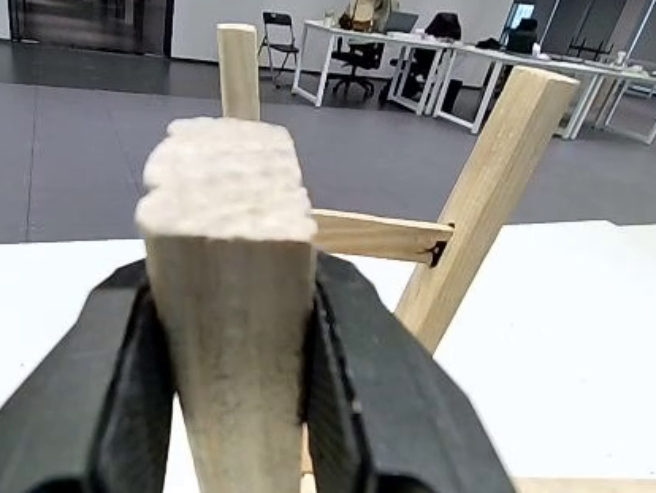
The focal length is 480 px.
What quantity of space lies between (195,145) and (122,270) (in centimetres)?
2.5

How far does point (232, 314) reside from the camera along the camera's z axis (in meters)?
0.069

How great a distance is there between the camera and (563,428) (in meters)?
0.386

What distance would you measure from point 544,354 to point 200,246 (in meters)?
0.467

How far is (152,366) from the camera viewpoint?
6.9 cm

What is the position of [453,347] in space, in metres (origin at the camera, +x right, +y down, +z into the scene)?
(0.109, 0.089, 0.443)

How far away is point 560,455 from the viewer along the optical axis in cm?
35.9

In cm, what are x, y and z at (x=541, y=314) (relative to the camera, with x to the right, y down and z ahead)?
(21.7, 7.0, 53.3)

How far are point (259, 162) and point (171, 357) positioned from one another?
35 mm

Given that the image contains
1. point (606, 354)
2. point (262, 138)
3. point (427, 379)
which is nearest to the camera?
point (427, 379)

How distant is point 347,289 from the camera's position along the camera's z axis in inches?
2.96

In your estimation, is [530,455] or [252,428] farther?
[530,455]

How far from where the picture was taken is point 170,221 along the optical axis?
0.064 metres

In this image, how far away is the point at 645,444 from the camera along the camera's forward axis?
1.284 feet

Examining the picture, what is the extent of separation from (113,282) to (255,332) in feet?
0.079

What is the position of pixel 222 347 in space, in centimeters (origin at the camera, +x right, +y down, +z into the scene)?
(-1.6, 1.6, 7.3)

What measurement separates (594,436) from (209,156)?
407 mm

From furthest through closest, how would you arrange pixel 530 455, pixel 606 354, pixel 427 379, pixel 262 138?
pixel 606 354 > pixel 530 455 > pixel 262 138 > pixel 427 379

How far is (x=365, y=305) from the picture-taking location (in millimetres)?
72

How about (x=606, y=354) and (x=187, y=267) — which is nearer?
(x=187, y=267)

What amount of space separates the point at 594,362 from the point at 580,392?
0.061 m

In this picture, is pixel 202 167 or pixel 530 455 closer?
pixel 202 167

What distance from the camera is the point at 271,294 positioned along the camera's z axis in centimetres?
6.8
